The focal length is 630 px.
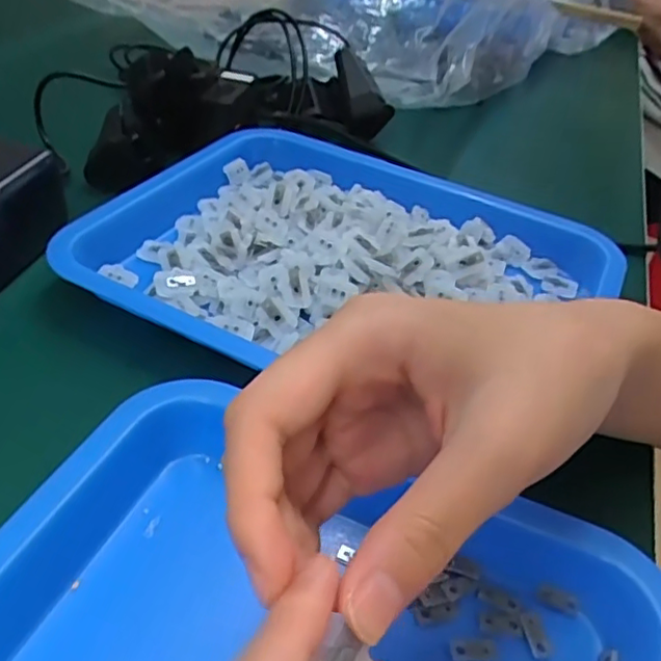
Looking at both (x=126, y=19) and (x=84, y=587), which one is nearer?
(x=84, y=587)

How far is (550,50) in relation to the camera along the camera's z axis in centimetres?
75.5

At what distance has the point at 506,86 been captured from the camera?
2.226 feet

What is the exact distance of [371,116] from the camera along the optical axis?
1.734 feet

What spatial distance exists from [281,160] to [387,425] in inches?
12.72

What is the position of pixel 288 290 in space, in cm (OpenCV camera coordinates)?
(-2.2, -2.1, 32.9)

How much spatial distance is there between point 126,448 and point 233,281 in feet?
0.40

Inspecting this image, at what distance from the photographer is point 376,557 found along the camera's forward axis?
0.14 metres

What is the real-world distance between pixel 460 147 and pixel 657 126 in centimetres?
49.0

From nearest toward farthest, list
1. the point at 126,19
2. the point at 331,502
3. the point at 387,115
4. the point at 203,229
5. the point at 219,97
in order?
1. the point at 331,502
2. the point at 203,229
3. the point at 219,97
4. the point at 387,115
5. the point at 126,19

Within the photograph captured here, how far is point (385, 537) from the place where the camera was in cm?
14.3

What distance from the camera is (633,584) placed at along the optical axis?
0.22 m

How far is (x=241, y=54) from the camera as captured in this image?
68.9cm

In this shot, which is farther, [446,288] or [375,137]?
[375,137]

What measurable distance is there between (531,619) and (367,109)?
0.42 meters

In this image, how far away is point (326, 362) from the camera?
152 mm

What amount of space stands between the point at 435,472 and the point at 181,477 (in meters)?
0.14

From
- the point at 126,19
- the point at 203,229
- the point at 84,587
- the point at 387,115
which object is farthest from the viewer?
the point at 126,19

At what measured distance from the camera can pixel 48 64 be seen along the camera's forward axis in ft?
2.01

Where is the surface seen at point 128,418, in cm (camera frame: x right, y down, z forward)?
(-8.2, 3.6, 25.6)

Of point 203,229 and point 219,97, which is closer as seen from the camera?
point 203,229

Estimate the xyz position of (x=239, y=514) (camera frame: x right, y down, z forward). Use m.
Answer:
(-0.020, 0.041, 0.140)

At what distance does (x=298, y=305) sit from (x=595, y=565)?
0.594ft
